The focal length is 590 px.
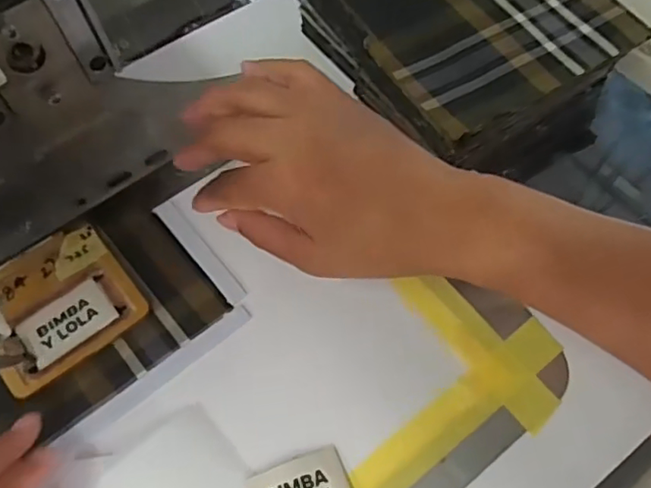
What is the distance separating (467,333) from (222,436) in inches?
5.53

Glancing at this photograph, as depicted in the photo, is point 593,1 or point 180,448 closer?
point 180,448

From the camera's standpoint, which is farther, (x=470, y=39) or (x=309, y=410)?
(x=470, y=39)

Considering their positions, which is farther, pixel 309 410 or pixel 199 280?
pixel 199 280

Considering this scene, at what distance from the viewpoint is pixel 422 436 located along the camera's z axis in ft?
0.955

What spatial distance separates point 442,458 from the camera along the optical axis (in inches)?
11.20

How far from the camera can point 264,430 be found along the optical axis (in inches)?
11.82

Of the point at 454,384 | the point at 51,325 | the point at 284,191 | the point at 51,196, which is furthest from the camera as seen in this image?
the point at 51,196

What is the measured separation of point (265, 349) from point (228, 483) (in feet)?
0.233

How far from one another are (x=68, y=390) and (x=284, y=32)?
280 mm

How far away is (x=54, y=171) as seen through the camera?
0.384m

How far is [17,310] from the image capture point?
1.110 ft

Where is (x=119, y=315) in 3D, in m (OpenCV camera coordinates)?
(-0.114, 0.041, 0.334)

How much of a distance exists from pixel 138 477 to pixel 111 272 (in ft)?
0.385

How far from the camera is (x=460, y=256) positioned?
0.274 meters

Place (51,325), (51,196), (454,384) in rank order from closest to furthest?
(454,384) < (51,325) < (51,196)

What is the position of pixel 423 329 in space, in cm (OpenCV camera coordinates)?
(5.4, 4.7, 31.4)

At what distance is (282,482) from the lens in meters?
0.282

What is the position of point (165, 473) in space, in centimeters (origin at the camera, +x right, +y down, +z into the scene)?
(-7.8, 11.4, 28.8)

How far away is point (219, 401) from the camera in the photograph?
30.7 centimetres

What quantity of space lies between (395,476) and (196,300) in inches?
5.79

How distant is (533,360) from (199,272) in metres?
0.196

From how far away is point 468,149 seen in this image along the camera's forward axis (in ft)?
1.137
